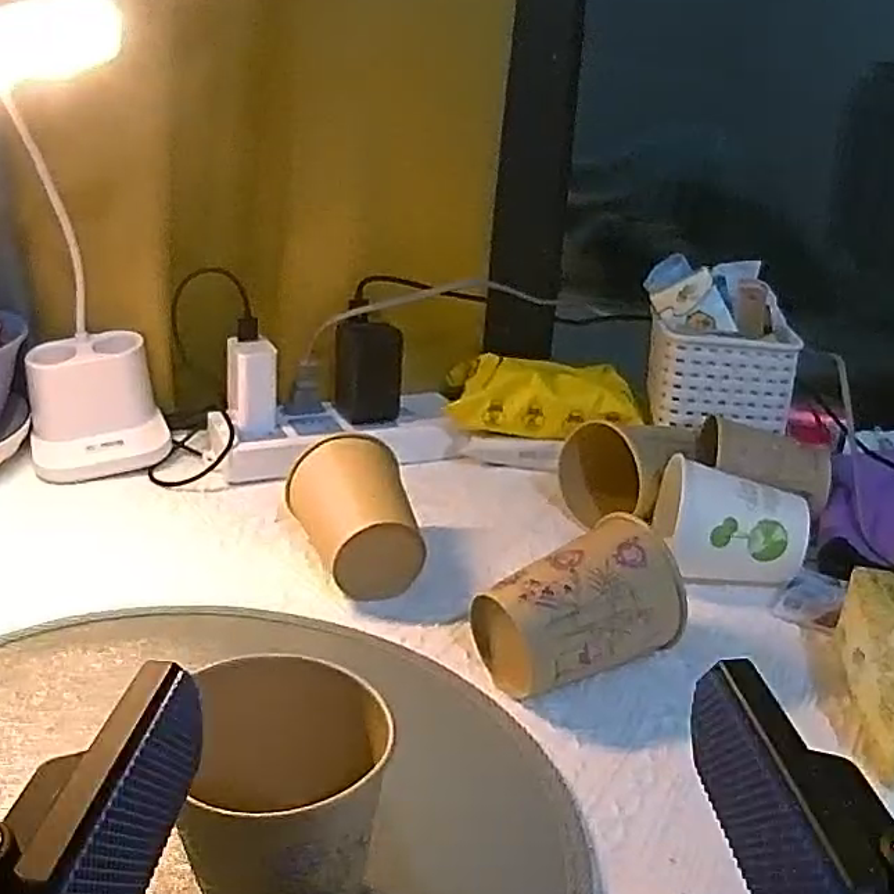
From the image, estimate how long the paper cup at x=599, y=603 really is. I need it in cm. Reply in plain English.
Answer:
It measures roughly 10.1 cm.
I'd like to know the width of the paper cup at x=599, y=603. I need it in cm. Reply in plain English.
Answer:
Probably around 6.0 cm.
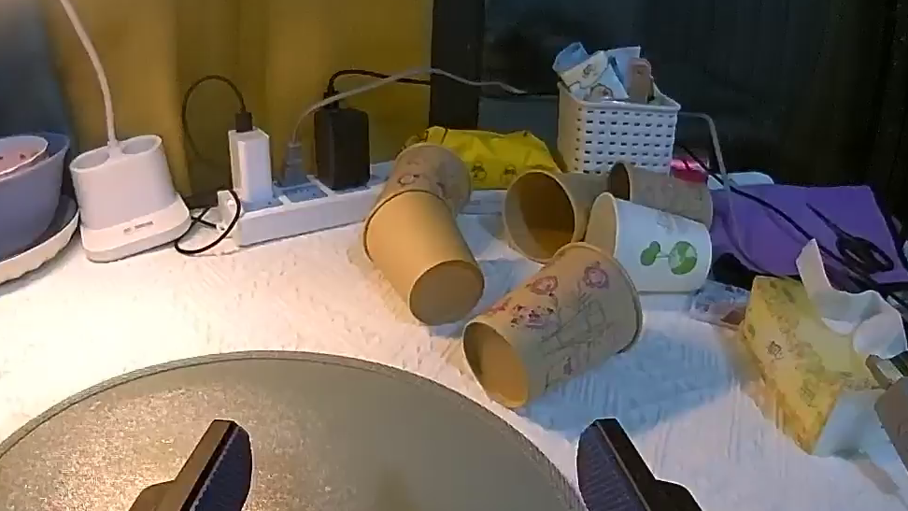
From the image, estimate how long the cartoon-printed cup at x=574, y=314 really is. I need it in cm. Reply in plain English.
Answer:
It measures roughly 10.2 cm.
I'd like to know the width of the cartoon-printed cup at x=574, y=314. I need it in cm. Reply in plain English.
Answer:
Probably around 6.0 cm.
